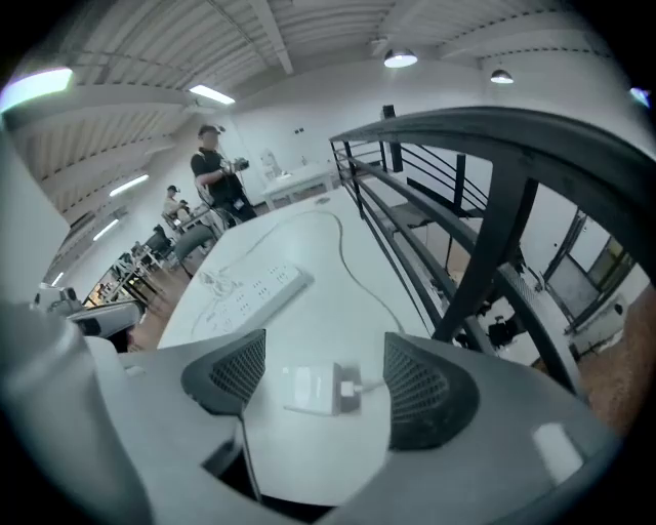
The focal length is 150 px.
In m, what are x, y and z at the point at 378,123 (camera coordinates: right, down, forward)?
(0.183, -0.470, 0.419)

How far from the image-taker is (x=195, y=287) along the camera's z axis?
402 millimetres

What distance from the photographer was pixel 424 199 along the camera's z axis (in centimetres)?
37.1

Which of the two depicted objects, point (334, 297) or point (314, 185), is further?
point (314, 185)

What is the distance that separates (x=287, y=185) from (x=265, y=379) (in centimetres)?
117.9

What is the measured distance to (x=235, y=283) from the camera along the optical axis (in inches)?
13.20

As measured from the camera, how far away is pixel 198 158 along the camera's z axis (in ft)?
3.418

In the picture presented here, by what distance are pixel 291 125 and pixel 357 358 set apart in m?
4.056

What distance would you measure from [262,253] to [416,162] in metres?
3.731

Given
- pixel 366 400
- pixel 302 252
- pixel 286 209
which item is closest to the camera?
pixel 366 400

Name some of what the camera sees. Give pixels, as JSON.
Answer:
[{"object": "charger", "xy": [308, 387]}]

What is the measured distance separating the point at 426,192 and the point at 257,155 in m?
3.780

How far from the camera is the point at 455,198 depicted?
2.495m

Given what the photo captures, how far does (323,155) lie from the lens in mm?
3168

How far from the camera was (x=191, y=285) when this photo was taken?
41.8 centimetres

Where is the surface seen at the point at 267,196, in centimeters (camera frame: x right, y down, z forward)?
(-46.0, -48.8, 111.6)

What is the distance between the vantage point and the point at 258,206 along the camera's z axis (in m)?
3.825

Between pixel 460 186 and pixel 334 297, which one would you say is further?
pixel 460 186
